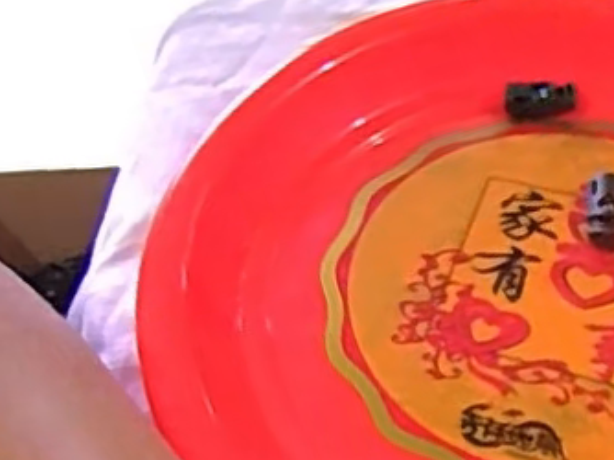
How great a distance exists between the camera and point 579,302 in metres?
0.34

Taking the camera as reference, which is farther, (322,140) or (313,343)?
(322,140)

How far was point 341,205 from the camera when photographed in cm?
37.6

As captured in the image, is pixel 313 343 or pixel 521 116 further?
pixel 521 116

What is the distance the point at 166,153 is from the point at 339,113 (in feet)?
0.21

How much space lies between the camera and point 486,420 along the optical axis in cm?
31.6

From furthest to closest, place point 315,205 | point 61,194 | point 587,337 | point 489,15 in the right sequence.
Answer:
point 61,194
point 489,15
point 315,205
point 587,337

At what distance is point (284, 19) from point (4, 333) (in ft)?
0.73

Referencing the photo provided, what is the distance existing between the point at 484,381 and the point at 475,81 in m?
0.13

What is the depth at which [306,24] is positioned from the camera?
447 mm

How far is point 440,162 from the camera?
386mm

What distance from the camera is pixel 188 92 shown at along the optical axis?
1.389 ft

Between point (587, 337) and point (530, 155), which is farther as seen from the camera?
point (530, 155)

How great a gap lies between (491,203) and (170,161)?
0.12 meters

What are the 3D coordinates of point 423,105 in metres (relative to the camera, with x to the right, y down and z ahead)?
(0.045, -0.048, 0.403)

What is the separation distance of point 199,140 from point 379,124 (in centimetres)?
6.7

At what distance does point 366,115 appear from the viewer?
1.300ft

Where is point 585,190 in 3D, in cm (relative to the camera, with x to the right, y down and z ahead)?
(9.8, -1.4, 36.3)

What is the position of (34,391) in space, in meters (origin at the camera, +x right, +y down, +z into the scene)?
(-0.065, 0.039, 0.260)

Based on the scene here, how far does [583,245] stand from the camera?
1.152 feet

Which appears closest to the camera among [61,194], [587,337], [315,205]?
[587,337]

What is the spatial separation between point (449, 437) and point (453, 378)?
0.80 inches

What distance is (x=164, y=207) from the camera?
38.1cm
